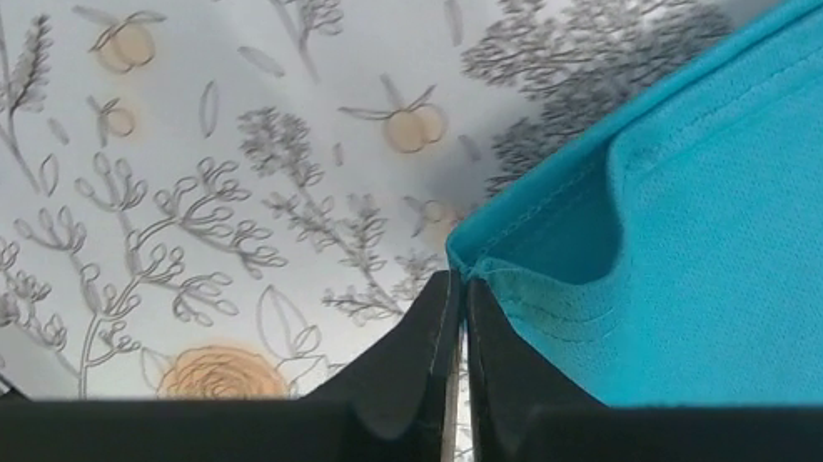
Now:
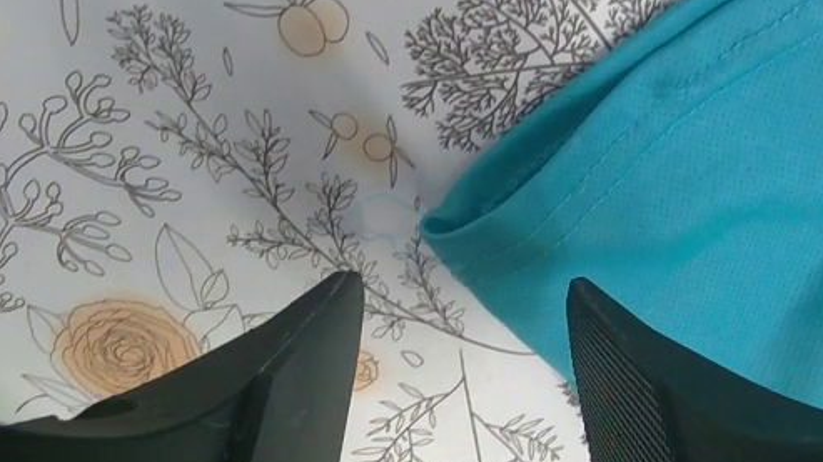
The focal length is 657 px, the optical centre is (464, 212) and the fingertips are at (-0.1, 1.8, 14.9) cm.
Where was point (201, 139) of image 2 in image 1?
[309, 216]
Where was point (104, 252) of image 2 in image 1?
[214, 306]
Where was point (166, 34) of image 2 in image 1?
[288, 130]
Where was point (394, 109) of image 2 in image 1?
[478, 198]
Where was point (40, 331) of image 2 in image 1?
[151, 370]
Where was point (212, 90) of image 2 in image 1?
[323, 177]
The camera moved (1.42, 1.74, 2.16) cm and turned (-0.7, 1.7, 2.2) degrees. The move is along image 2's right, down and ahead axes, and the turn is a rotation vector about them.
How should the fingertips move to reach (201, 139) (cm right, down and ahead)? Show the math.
Same point in image 1: (309, 216)
Lens distortion: small
Without the rotation = (309, 216) rotated by (0.7, -1.7, -2.2) degrees = (288, 214)
Parallax in x = 288 - 201 = 87 px
Pixels from centre = 288 - 464 = -176 px
Depth = (focal length * move right - pixels from centre * move ahead) / parallax = (657 * 1.42 - (-176) * 2.16) / 87 = (932.94 - (-380.16)) / 87 = 1313.1 / 87 = 15.1 cm
Right of the camera = (x - centre x) * depth / focal length = (201 - 464) * 15.1 / 657 = -6.0 cm
Down from the camera = (y - centre y) * depth / focal length = (139 - 212) * 15.1 / 657 = -1.7 cm
Offset = (right, down, depth) - fingertips = (-6.0, -1.7, 15.1) - (-0.1, 1.8, 14.9) = (-5.9, -3.5, 0.2) cm
Would closing now pinch that exact spot? no
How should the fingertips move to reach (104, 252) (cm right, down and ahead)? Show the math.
Same point in image 1: (214, 306)
Lens distortion: small
Without the rotation = (214, 306) rotated by (0.7, -1.7, -2.2) degrees = (196, 309)
Parallax in x = 196 - 104 = 92 px
Pixels from centre = 196 - 464 = -268 px
Depth = (focal length * move right - pixels from centre * move ahead) / parallax = (657 * 1.42 - (-268) * 2.16) / 92 = (932.94 - (-578.88)) / 92 = 1511.82 / 92 = 16.4 cm
Right of the camera = (x - centre x) * depth / focal length = (104 - 464) * 16.4 / 657 = -9.0 cm
Down from the camera = (y - centre y) * depth / focal length = (252 - 212) * 16.4 / 657 = 1.0 cm
Offset = (right, down, depth) - fingertips = (-9.0, 1.0, 16.4) - (-0.1, 1.8, 14.9) = (-8.9, -0.8, 1.5) cm
Would closing now pinch that exact spot? no
